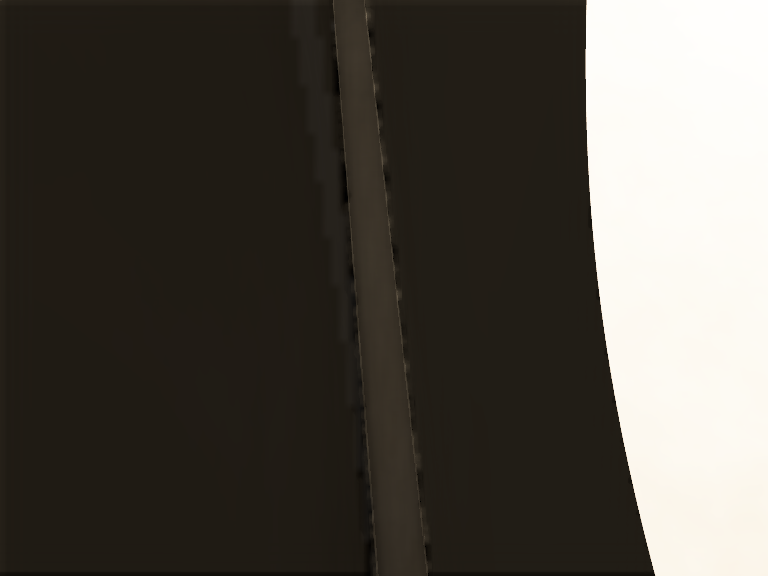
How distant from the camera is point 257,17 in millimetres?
252

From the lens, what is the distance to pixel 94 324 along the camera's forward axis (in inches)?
3.48

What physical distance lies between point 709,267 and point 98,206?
0.740m

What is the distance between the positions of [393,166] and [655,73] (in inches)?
28.32

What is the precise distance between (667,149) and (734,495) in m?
0.422

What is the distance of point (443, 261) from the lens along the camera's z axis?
0.071 metres

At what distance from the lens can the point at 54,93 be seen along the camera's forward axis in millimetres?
84

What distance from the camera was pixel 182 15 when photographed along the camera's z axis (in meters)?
0.148

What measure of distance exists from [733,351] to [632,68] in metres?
0.415

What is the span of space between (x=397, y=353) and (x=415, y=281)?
1.723ft

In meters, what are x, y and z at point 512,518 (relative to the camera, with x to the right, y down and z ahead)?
(0.009, 0.015, 0.041)

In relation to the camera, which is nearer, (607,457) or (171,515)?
(607,457)

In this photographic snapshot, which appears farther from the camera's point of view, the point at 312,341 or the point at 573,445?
the point at 312,341

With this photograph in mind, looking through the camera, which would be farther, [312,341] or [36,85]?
[312,341]

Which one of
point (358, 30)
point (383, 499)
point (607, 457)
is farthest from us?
point (358, 30)

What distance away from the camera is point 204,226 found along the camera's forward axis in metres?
0.147

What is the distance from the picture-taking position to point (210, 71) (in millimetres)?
168

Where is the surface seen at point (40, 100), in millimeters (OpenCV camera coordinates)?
(-45, -25, 80)

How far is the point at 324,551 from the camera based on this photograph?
0.917ft

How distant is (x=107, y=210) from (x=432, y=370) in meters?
0.066

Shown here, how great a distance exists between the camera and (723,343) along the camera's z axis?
66.2 cm

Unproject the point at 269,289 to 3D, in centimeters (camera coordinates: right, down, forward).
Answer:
(-4.1, 0.1, 21.7)

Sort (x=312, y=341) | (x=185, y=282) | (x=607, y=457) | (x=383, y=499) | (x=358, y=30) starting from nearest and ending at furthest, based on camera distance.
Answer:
(x=607, y=457) < (x=185, y=282) < (x=312, y=341) < (x=383, y=499) < (x=358, y=30)
